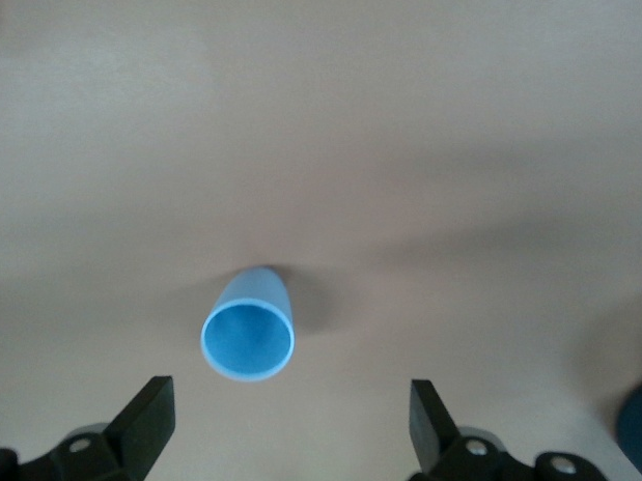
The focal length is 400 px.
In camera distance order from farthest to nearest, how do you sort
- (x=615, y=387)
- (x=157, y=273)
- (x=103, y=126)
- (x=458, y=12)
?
(x=615, y=387)
(x=157, y=273)
(x=103, y=126)
(x=458, y=12)

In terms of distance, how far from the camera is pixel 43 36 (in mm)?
359

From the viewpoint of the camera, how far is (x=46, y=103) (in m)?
0.378

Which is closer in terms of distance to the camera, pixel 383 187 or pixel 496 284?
pixel 383 187

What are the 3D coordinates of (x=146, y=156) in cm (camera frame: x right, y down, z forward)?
(-17.2, -8.3, 39.4)

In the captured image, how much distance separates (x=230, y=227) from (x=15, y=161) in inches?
8.70

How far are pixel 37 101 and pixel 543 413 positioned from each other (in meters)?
0.664

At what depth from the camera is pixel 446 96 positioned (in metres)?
0.377

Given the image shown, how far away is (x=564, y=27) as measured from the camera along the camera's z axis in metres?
0.358

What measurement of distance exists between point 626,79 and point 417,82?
19.6 cm

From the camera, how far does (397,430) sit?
0.510m

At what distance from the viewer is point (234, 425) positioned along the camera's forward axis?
0.507 m

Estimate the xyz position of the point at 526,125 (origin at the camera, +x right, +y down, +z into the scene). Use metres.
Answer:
(0.199, -0.111, 0.386)

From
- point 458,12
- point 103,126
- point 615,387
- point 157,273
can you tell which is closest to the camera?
point 458,12

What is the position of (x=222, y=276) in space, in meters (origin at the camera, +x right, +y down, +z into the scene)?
(-0.107, 0.039, 0.438)

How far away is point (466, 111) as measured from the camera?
1.251ft

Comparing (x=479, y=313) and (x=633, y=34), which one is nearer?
(x=633, y=34)

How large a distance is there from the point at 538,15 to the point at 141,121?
37.8 centimetres

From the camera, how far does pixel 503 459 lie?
101 millimetres

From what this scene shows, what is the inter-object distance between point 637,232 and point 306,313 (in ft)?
1.201

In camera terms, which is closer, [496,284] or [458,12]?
[458,12]

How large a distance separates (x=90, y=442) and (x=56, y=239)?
0.388 metres

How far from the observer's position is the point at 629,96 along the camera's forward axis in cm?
37.7
